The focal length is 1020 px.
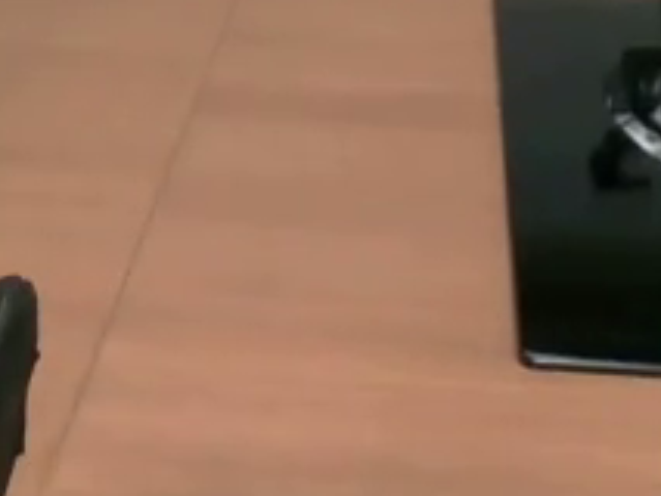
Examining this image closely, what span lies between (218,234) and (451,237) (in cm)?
12.0

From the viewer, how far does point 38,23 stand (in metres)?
0.712

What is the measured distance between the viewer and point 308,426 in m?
0.429

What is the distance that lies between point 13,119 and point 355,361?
0.281 m

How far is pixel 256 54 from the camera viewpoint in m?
0.677

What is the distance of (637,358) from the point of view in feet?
1.504

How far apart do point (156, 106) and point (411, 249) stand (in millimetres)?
200

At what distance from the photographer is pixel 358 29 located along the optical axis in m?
0.704

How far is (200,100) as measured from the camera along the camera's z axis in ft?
2.073

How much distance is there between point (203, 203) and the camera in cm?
55.2

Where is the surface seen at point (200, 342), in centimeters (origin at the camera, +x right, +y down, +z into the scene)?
(-5.9, 4.4, 46.8)

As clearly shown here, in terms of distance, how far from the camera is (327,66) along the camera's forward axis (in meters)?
0.666

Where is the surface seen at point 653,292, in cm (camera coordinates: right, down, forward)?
(15.6, 2.3, 49.2)

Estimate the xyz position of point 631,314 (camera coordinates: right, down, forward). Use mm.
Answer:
(143, 32, 480)

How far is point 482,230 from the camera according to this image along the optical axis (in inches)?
20.96
